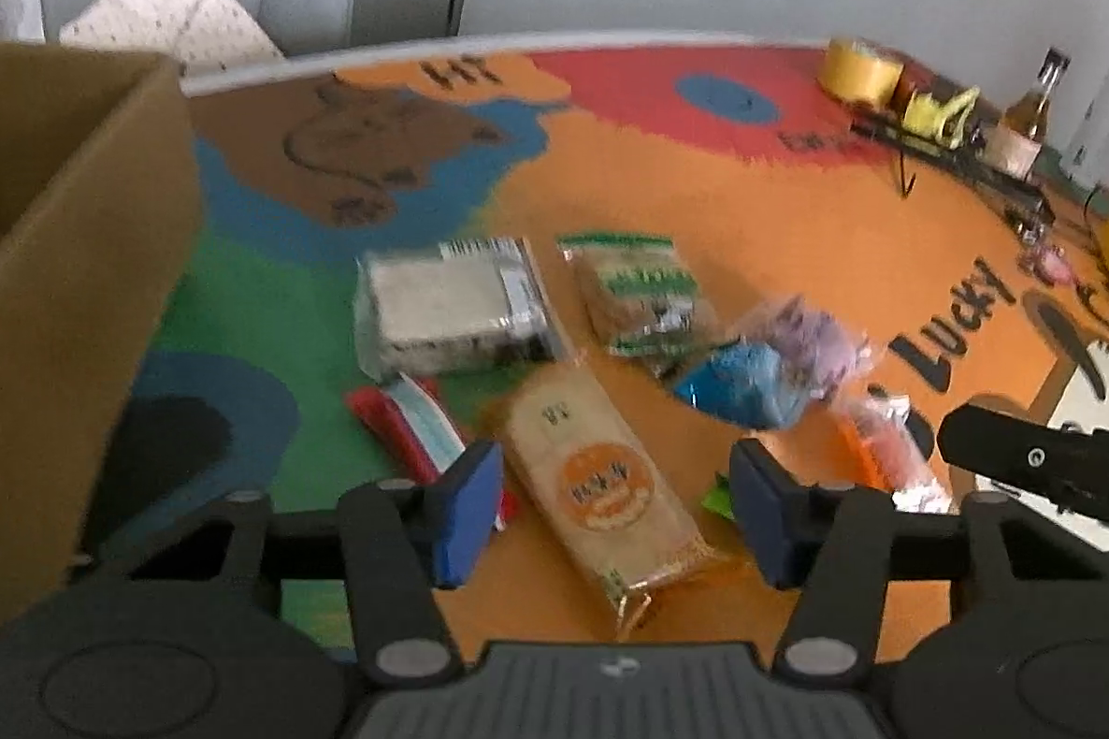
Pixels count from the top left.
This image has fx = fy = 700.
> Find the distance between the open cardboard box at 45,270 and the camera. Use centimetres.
Close to 13.4 cm.
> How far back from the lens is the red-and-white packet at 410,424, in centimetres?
Close to 21.9 cm.
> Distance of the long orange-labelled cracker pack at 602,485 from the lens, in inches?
8.2 in, roughly.
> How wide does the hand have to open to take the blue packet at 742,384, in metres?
About 0.034 m, judging by the image.
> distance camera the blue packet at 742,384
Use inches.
Around 10.4 in.
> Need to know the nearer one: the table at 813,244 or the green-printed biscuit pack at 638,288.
That's the green-printed biscuit pack.
